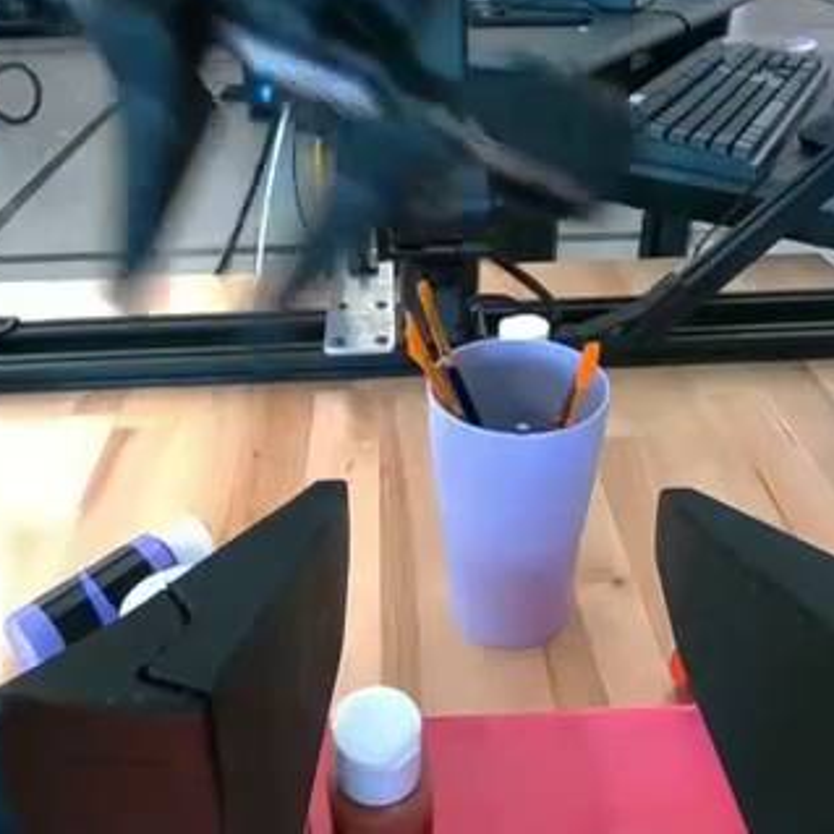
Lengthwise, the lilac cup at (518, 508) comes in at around 5.7 inches.
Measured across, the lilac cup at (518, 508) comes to 2.5 inches.
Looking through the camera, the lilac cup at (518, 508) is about 13.8 inches away.
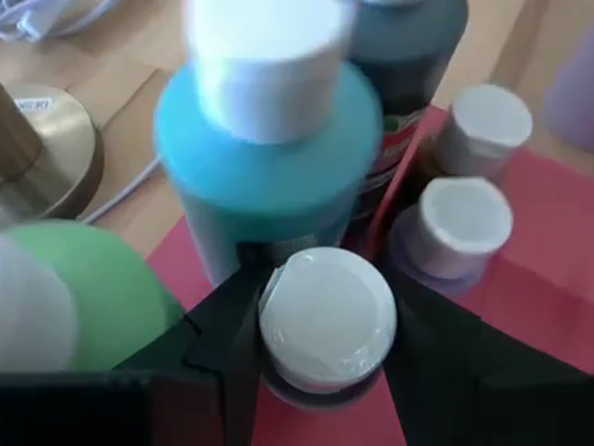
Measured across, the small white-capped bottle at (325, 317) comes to 1.1 inches.
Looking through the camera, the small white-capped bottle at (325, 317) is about 3.5 inches away.
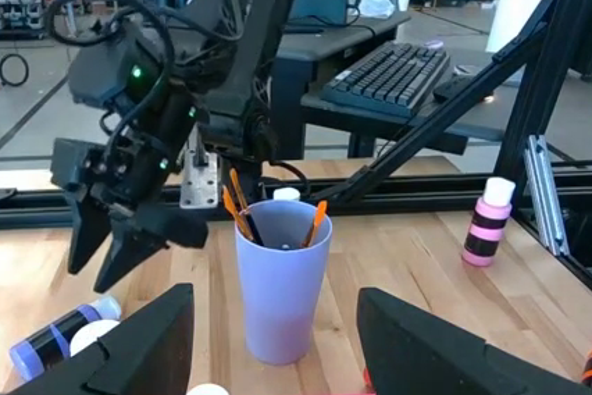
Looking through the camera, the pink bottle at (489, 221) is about 19.0 inches away.
